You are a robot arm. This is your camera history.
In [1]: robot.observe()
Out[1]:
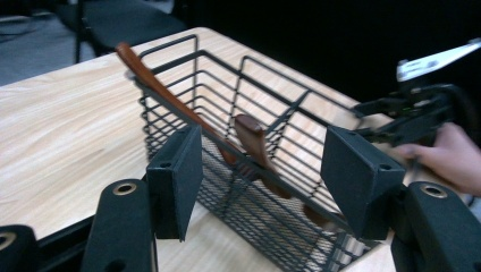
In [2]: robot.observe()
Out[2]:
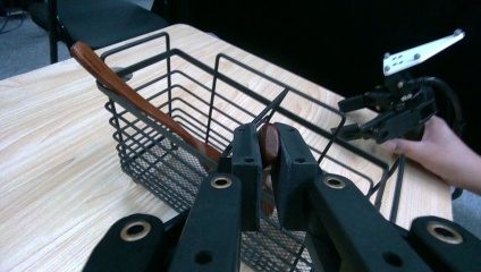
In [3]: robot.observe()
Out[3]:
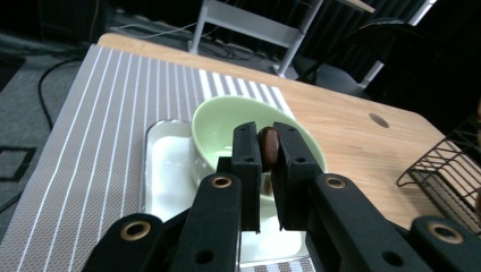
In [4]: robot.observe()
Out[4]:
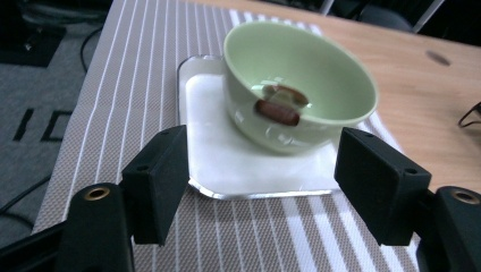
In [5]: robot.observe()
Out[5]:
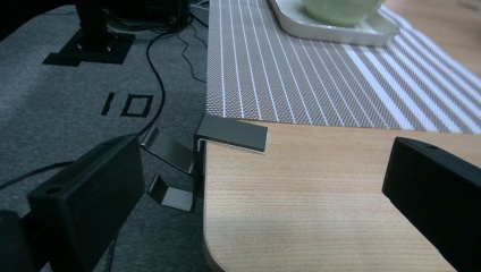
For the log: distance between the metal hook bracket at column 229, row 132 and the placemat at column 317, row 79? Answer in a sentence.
Measured point to point, the metal hook bracket at column 229, row 132 and the placemat at column 317, row 79 are 0.113 m apart.
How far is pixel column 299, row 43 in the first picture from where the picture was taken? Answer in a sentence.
The z-distance from the camera to pixel column 299, row 43 in the first picture is 1.256 m.
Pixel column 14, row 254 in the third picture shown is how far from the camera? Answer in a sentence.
Pixel column 14, row 254 in the third picture shown appears at a camera distance of 0.149 m.
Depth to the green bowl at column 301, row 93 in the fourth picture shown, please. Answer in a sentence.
Measured from the camera, the green bowl at column 301, row 93 in the fourth picture shown is 0.245 m away.
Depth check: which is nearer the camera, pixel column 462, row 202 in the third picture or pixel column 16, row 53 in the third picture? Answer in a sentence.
Of pixel column 462, row 202 in the third picture and pixel column 16, row 53 in the third picture, the lower depth value goes to pixel column 462, row 202 in the third picture.
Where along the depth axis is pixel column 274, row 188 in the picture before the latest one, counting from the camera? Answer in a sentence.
From the lens, pixel column 274, row 188 in the picture before the latest one is about 0.187 m away.
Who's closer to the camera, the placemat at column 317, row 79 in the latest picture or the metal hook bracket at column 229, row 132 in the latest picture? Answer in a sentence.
Depth-wise, of the placemat at column 317, row 79 in the latest picture and the metal hook bracket at column 229, row 132 in the latest picture, the nearer is the metal hook bracket.
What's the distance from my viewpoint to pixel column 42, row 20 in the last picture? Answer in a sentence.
The depth of pixel column 42, row 20 in the last picture is 1.412 m.
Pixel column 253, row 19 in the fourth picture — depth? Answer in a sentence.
The picture puts pixel column 253, row 19 in the fourth picture at a depth of 0.369 m.
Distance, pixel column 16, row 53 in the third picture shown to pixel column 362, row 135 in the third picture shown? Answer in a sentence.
The direct distance between pixel column 16, row 53 in the third picture shown and pixel column 362, row 135 in the third picture shown works out to 1.498 m.
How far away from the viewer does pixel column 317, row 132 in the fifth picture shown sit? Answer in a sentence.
Pixel column 317, row 132 in the fifth picture shown appears at a camera distance of 0.179 m.
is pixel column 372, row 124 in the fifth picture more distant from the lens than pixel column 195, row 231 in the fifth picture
No
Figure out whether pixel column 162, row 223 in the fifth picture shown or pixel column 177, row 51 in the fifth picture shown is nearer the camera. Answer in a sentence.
Of pixel column 177, row 51 in the fifth picture shown and pixel column 162, row 223 in the fifth picture shown, the shallower in depth is pixel column 162, row 223 in the fifth picture shown.
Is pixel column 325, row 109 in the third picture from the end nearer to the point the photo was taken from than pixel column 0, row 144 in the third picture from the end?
Yes
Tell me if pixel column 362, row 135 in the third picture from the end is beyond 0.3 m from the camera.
Yes
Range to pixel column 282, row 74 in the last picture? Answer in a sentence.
Measured from the camera, pixel column 282, row 74 in the last picture is 0.226 m away.
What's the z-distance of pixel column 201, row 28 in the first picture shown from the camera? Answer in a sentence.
The depth at pixel column 201, row 28 in the first picture shown is 0.600 m.
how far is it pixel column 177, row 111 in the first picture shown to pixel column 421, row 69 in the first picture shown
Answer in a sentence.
Pixel column 177, row 111 in the first picture shown and pixel column 421, row 69 in the first picture shown are 0.315 m apart.
